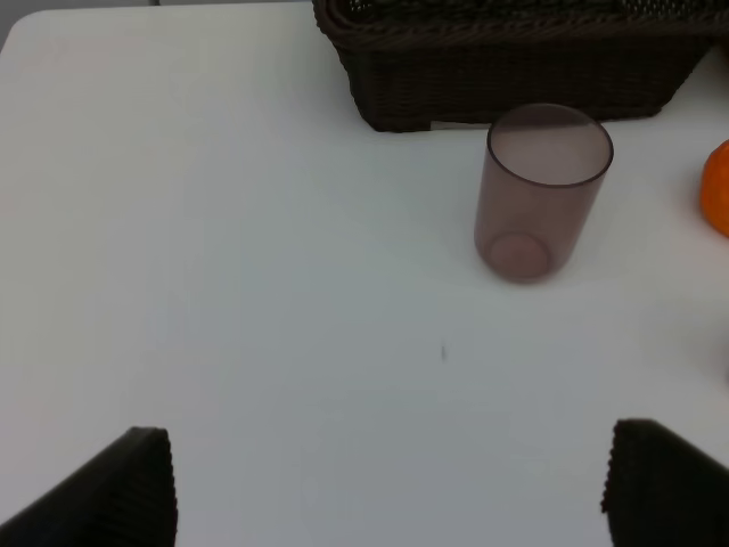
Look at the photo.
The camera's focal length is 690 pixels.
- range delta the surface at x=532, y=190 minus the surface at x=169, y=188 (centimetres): -13.8
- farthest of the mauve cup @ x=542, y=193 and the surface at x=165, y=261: surface at x=165, y=261
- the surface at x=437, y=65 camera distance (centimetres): 47.7
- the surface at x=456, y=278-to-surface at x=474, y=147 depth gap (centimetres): 8.2
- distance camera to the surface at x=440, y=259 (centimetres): 46.5
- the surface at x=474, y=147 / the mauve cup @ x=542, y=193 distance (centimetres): 17.0
